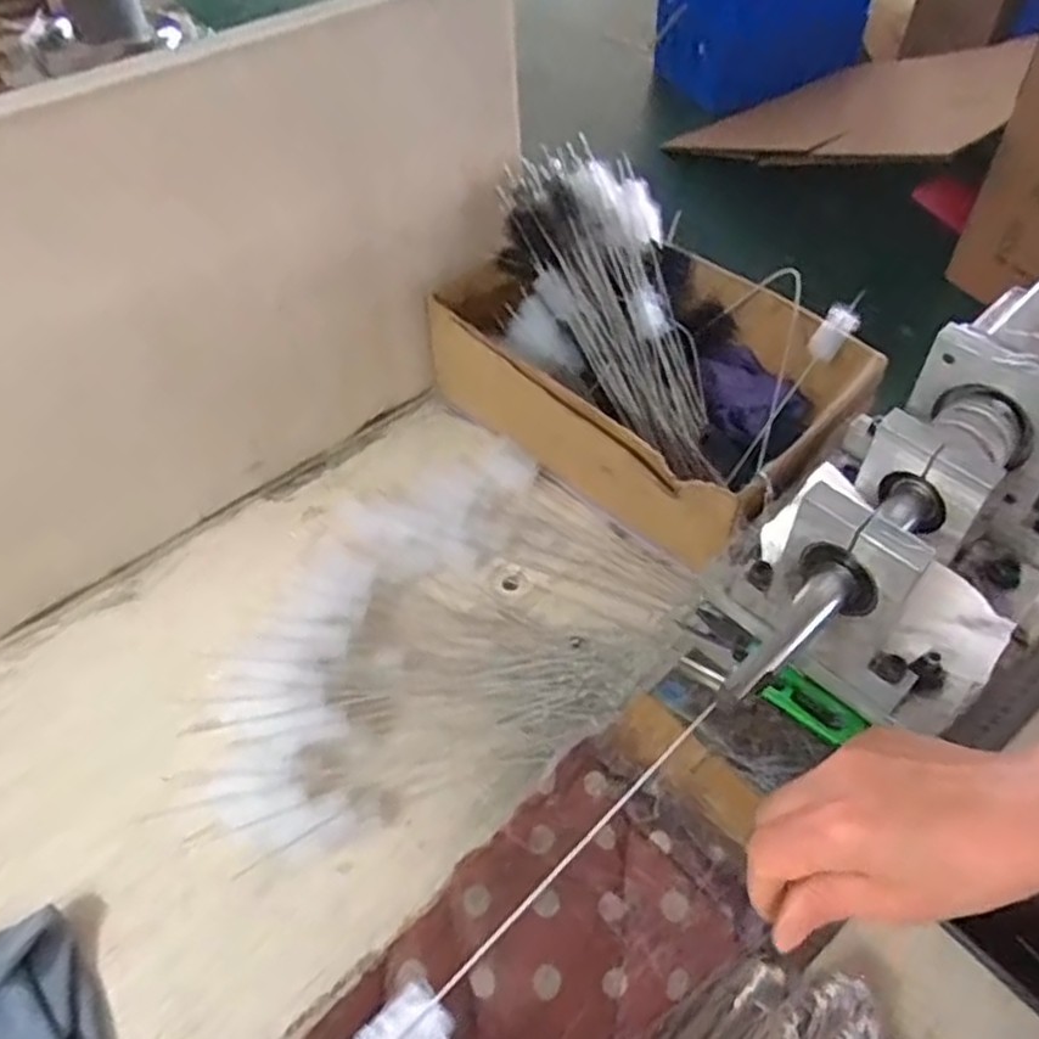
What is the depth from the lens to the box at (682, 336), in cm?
59.6
